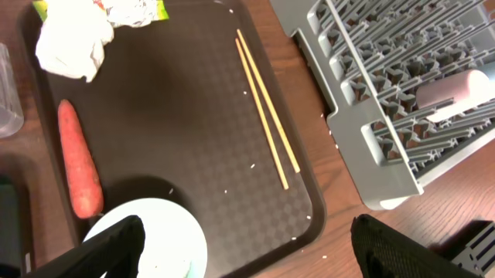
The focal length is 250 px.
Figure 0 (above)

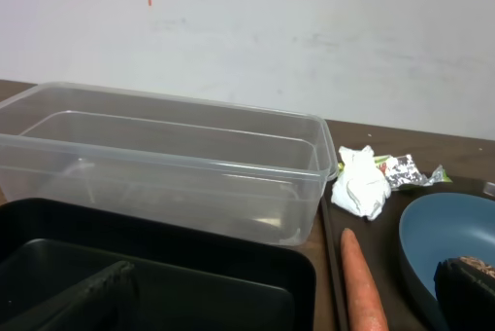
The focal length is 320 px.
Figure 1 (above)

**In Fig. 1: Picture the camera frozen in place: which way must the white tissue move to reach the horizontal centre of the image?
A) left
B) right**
A) left

